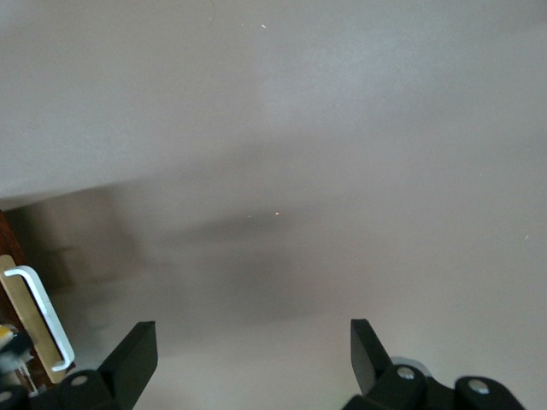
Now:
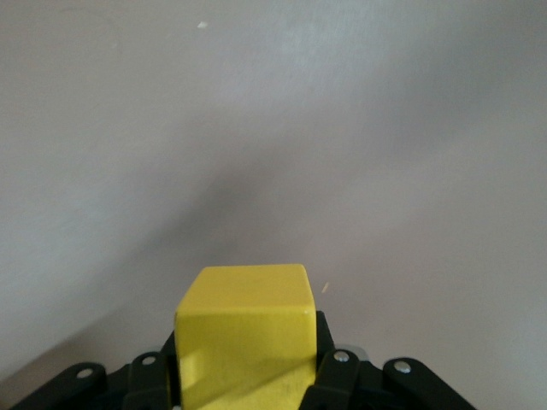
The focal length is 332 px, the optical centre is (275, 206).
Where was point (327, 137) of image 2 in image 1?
[313, 115]
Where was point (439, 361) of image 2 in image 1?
[333, 287]
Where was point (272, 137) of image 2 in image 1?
[281, 103]
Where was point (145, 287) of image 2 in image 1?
[171, 166]
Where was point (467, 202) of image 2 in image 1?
[382, 186]
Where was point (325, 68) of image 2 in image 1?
[325, 75]
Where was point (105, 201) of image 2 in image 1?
[170, 103]
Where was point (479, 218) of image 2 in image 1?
[386, 200]
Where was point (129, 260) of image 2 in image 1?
[169, 145]
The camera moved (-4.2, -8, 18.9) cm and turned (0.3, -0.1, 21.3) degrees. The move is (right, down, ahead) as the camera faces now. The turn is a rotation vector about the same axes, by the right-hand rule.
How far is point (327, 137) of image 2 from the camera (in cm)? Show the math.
Same point in image 1: (313, 115)
Lens distortion: small
Corrected for the turn = (313, 115) rotated by (-0.3, 0.1, -21.3) degrees = (278, 109)
Disparity in x = 278 - 327 = -49 px
Pixels from centre = 278 - 275 = 3 px
Depth = (focal length * move right - pixels from centre * move ahead) / disparity = (332 * (-4.2) - 3 * 18.9) / (-49) = (-1394.4 - 56.7) / (-49) = -1451.1 / (-49) = 29.6 cm
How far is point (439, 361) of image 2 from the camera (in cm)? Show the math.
Same point in image 1: (333, 287)
Lens distortion: small
Corrected for the turn = (333, 287) rotated by (-0.3, 0.1, -21.3) degrees = (359, 262)
Disparity in y = 262 - 361 = -99 px
Pixels from centre = 262 - 206 = 56 px
Depth = (focal length * move down - pixels from centre * move ahead) / disparity = (332 * (-8) - 56 * 18.9) / (-99) = (-2656 - 1058.4) / (-99) = -3714.4 / (-99) = 37.5 cm
